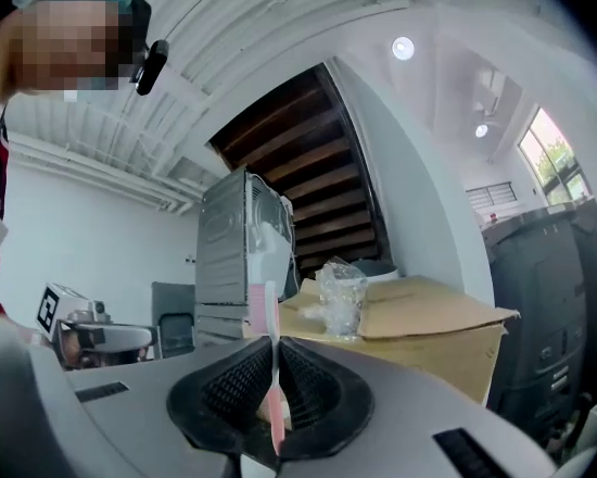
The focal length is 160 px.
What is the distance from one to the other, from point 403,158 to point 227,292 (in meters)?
1.07

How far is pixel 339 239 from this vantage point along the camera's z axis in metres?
2.17

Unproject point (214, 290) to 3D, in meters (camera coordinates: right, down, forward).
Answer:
(-0.477, 0.291, 0.829)

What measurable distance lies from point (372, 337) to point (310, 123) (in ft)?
5.52

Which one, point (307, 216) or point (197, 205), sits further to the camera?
point (197, 205)

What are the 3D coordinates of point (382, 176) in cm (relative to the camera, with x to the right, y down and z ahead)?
(73.0, -54.5, 132.7)

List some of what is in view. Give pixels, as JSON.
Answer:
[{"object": "pink toothbrush", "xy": [275, 401]}]

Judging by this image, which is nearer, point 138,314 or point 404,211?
point 404,211

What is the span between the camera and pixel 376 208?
1851 mm

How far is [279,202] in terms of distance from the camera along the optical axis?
1.21m

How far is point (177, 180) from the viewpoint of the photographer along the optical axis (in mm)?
1711

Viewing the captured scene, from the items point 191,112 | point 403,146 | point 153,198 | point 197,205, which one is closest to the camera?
point 403,146

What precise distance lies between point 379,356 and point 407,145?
2.294ft

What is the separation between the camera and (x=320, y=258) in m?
2.37

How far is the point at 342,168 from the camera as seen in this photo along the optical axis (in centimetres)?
162.5

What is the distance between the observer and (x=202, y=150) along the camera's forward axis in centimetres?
144.2

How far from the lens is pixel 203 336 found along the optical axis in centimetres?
79.0

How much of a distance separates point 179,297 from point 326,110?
270.8 cm
